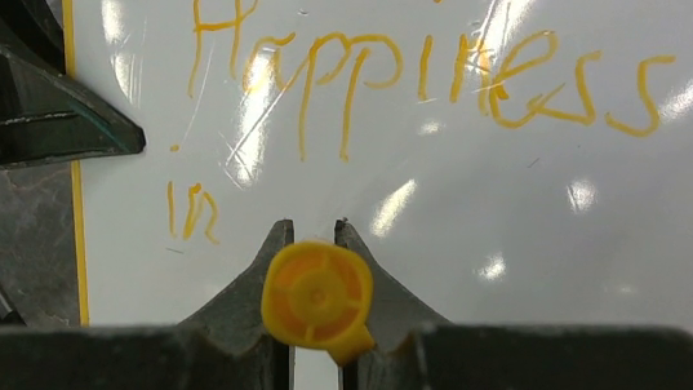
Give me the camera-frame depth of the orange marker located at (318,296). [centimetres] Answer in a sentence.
Relative to the camera, the orange marker located at (318,296) sits at a depth of 7.9 cm.

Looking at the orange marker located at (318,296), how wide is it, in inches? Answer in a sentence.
From the image, the width of the orange marker located at (318,296) is estimated at 0.7 in.

